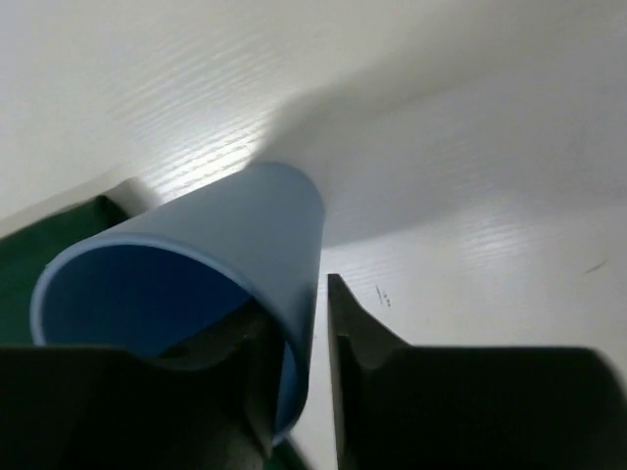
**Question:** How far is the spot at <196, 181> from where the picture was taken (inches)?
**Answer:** 9.3 in.

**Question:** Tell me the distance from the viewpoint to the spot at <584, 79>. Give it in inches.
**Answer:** 7.2 in.

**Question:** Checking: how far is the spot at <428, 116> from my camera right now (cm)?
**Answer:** 20.1 cm.

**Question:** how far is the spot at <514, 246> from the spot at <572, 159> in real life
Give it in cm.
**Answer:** 5.5 cm.

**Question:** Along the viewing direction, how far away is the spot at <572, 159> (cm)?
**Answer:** 19.8 cm.

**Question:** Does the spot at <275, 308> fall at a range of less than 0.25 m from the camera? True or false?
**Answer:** True.

